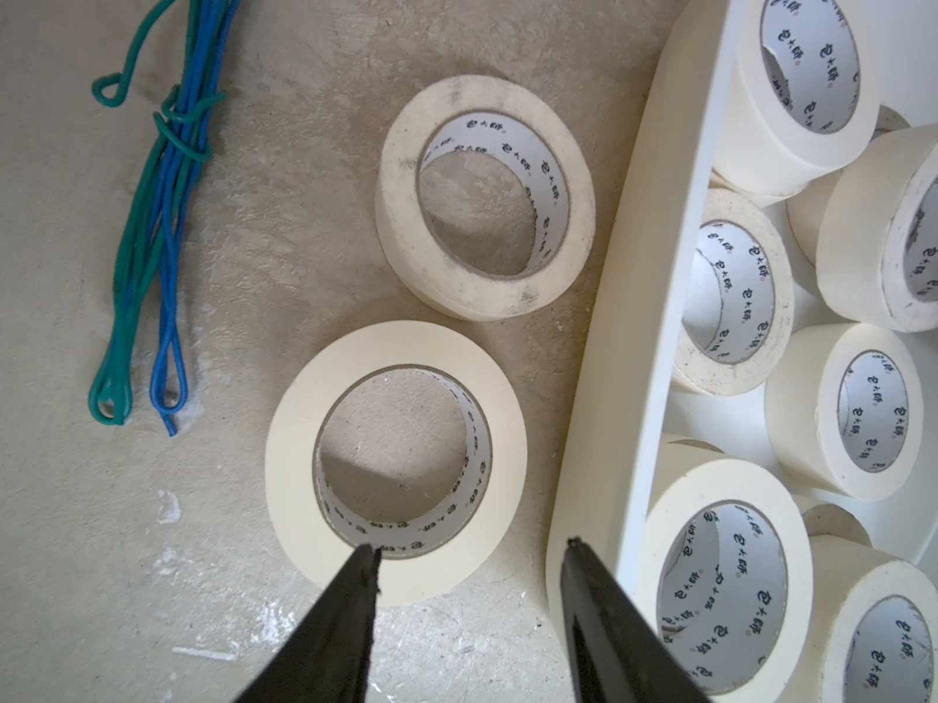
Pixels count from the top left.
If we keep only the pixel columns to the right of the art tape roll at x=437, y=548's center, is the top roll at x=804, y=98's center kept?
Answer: yes
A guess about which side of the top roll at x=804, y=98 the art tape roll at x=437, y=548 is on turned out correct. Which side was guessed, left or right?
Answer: left
